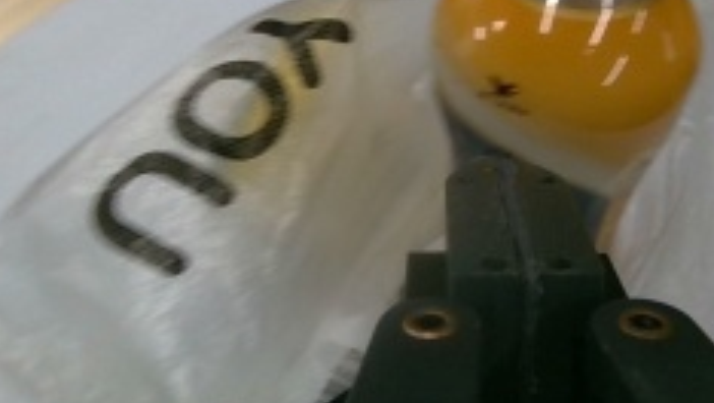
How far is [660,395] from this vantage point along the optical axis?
58mm

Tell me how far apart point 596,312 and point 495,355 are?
0.014 metres

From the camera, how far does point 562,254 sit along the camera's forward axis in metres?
0.082

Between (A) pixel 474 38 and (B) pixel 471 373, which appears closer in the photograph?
(B) pixel 471 373

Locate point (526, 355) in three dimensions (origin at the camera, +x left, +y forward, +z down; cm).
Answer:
(-2.1, 7.9, 1.9)

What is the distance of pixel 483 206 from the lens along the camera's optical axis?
0.324 ft

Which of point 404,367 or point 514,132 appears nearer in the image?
point 404,367

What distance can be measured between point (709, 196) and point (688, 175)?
12mm

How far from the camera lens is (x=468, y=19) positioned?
0.457 ft

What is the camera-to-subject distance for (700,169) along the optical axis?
0.261 metres

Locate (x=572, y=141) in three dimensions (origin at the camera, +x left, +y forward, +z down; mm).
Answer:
(-45, 134, -12)

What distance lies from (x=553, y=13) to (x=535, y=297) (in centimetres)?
7.2

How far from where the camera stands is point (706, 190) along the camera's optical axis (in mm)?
255

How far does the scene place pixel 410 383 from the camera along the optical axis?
0.209 feet

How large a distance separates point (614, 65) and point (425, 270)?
0.067 meters

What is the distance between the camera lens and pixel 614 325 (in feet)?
0.228

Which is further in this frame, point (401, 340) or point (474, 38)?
point (474, 38)

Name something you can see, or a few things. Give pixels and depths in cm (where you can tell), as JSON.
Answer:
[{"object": "bag", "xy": [215, 206]}, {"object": "bottle", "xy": [572, 38], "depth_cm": 12.8}]
